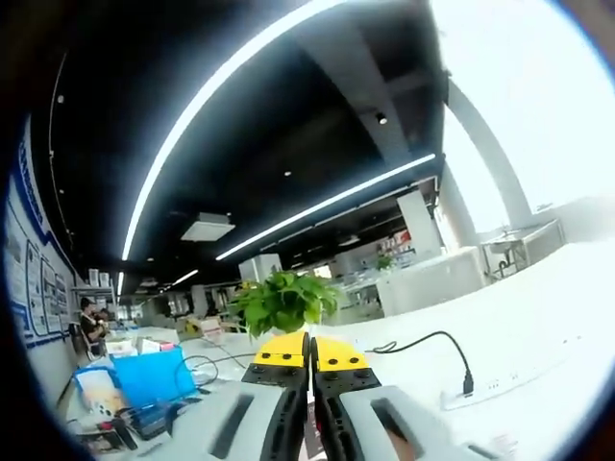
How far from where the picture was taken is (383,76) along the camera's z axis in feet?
5.52

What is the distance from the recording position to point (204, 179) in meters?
2.56

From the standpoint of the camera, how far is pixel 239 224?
414.0 cm

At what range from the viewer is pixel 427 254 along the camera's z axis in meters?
4.56

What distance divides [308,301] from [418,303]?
0.53 m

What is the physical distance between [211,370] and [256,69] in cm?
221.5

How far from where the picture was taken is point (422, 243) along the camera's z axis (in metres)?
4.66

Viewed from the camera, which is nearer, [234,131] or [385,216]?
[234,131]

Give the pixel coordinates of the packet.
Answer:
[309, 442]

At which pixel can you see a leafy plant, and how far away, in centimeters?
(283, 300), 59.1 centimeters

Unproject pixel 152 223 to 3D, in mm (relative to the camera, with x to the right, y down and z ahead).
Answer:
(-3220, -268, 2929)

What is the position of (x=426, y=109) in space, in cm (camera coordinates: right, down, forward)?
(153.0, -185.0, 221.3)

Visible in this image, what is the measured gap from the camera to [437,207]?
5.29 meters

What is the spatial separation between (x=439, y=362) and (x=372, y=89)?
8.293ft

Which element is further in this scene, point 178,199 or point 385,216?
point 385,216

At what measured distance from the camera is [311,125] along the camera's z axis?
89.67 inches

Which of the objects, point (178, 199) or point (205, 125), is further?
point (178, 199)

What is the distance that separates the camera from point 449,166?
335.2cm

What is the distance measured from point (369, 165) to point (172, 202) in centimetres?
345.0
